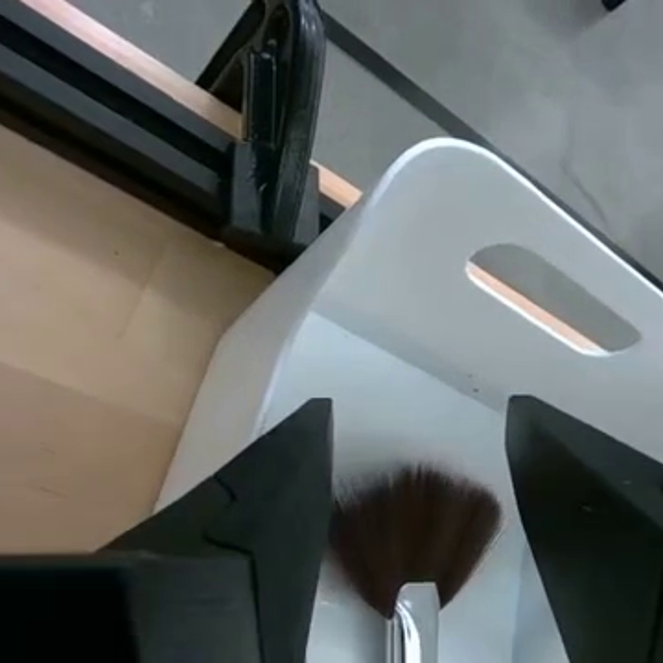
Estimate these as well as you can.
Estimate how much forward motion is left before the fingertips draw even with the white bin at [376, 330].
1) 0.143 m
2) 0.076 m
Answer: 2
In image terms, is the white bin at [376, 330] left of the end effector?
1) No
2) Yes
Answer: 2
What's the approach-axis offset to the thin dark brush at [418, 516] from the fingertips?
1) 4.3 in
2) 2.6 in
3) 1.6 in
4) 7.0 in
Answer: 3
